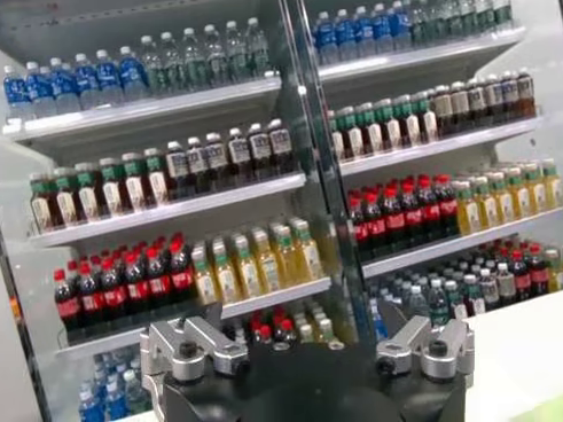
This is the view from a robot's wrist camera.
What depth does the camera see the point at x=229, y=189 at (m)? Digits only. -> 1.28
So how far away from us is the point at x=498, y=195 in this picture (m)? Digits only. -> 1.42
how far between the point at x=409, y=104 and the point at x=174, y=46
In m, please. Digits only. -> 0.85
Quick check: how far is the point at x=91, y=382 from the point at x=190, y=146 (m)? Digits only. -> 0.86
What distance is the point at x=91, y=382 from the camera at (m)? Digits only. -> 1.25
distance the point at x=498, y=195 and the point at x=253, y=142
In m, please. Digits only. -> 0.93
